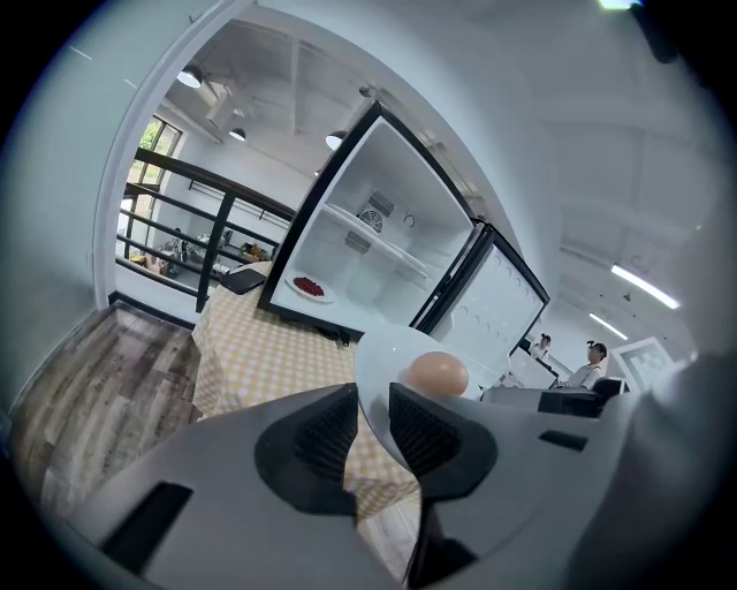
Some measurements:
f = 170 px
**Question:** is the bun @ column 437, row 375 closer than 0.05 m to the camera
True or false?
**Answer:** False

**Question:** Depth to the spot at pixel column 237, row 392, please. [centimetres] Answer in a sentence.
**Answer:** In this image, the depth of the spot at pixel column 237, row 392 is roughly 19.0 cm.

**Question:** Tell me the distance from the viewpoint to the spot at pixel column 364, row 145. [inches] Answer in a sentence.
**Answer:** The range from the camera to the spot at pixel column 364, row 145 is 12.7 in.

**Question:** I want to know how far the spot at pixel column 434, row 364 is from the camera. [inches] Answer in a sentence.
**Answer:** The distance between the lens and the spot at pixel column 434, row 364 is 4.8 in.

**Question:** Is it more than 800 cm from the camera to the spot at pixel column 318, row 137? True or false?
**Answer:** False

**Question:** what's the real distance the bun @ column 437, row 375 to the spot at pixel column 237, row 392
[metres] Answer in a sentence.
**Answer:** The straight-line distance between the bun @ column 437, row 375 and the spot at pixel column 237, row 392 is 0.256 m.

